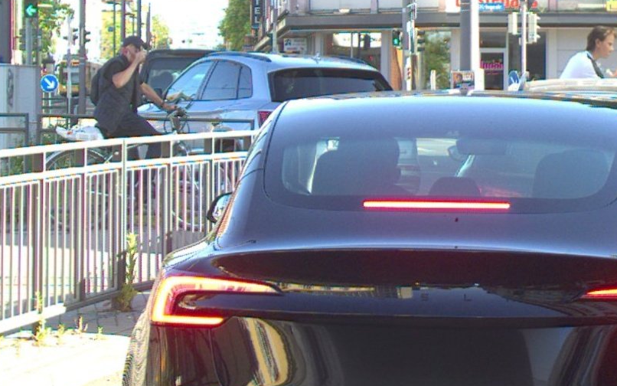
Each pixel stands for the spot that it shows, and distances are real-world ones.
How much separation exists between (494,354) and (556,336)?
0.18m

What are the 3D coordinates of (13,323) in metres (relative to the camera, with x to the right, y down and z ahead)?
(-1.40, 0.62, 12.48)

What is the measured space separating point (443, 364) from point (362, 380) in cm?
22

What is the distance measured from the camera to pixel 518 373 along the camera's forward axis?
6825 millimetres

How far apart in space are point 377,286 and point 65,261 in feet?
21.5

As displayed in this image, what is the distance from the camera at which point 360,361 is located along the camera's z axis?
6.92m

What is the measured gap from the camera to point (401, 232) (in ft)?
22.7

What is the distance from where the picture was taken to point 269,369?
6933 millimetres

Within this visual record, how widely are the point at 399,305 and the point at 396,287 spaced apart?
5 centimetres

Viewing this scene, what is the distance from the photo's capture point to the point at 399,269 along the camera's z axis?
6.87 m

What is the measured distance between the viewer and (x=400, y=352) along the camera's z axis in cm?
688

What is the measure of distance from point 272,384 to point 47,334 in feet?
21.9

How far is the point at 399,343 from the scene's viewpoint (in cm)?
685

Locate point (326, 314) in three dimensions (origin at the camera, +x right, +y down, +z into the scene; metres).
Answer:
(0.05, 0.31, 6.85)

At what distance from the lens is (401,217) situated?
7.24m

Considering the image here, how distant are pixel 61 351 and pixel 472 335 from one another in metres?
6.29

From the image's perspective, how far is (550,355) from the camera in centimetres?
684

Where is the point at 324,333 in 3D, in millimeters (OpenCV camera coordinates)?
(42, 368, 6922)
